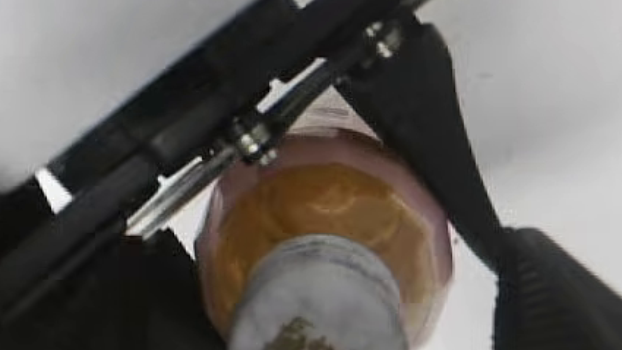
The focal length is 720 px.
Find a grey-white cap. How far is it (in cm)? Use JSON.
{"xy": [318, 341], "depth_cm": 11.4}
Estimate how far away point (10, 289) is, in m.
0.157
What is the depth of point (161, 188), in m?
0.170
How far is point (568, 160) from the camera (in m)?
0.333
